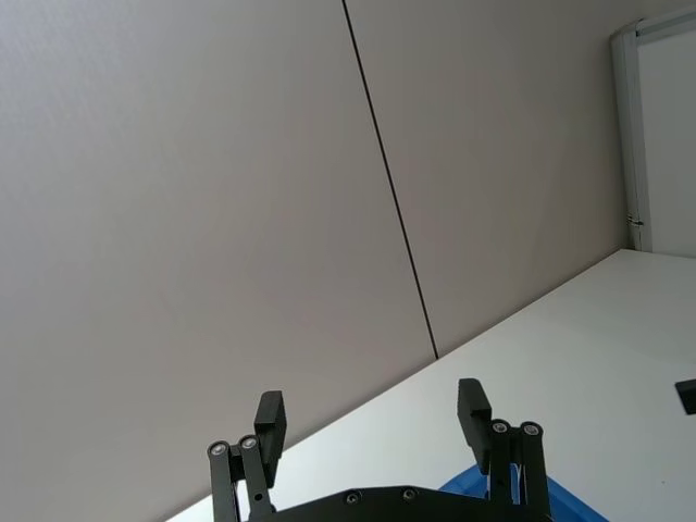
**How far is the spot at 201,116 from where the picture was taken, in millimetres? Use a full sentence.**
The spot at 201,116 sits 432 mm from the camera.

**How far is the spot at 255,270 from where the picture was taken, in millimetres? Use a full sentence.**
The spot at 255,270 sits 479 mm from the camera.

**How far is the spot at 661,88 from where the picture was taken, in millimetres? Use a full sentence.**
The spot at 661,88 sits 617 mm from the camera.

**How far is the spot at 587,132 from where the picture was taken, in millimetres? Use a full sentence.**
The spot at 587,132 sits 677 mm from the camera.

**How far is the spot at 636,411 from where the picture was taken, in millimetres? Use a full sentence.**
The spot at 636,411 sits 425 mm from the camera.

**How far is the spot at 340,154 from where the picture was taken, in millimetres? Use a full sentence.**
The spot at 340,154 sits 505 mm from the camera.

